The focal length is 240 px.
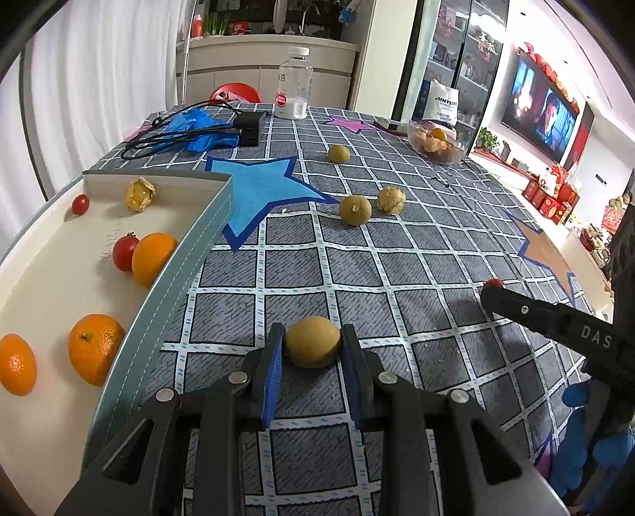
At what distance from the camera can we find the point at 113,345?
8.2 cm

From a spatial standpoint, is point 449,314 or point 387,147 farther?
point 387,147

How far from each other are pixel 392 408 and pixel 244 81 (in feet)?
5.355

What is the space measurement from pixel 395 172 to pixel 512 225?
205mm

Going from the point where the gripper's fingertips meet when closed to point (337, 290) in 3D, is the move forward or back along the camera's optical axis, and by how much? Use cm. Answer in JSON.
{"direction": "forward", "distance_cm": 2.3}

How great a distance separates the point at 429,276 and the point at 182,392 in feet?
0.598

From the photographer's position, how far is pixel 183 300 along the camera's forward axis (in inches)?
5.32

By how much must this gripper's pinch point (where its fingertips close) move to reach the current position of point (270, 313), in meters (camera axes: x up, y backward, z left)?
(0.011, -0.006, 0.023)

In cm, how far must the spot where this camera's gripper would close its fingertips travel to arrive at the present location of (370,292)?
5.1

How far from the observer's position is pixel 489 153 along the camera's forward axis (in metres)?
1.906

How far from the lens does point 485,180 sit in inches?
14.15

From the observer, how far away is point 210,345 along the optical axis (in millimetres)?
119

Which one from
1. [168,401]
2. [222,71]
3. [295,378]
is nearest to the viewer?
[168,401]

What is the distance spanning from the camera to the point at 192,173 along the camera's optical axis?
0.172 m

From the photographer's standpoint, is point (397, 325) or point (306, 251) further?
point (306, 251)

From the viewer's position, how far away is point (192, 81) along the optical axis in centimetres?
100.4

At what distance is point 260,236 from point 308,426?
0.440ft

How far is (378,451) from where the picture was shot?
0.091 metres

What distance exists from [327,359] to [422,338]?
6.8 centimetres

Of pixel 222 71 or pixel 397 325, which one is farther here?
pixel 222 71

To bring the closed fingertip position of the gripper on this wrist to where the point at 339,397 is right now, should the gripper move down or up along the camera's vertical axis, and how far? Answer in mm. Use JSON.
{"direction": "down", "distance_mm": 28}

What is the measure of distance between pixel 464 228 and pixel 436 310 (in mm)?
139

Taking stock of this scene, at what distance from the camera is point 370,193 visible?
24.5 centimetres

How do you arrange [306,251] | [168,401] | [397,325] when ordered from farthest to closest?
[306,251], [397,325], [168,401]

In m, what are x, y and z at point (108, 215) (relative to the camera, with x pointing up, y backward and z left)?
(0.053, -0.170, 0.194)

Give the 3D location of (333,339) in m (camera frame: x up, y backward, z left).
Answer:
(-0.031, -0.108, -0.010)

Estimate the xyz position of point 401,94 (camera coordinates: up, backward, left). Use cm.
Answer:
(113.4, -118.5, -57.8)
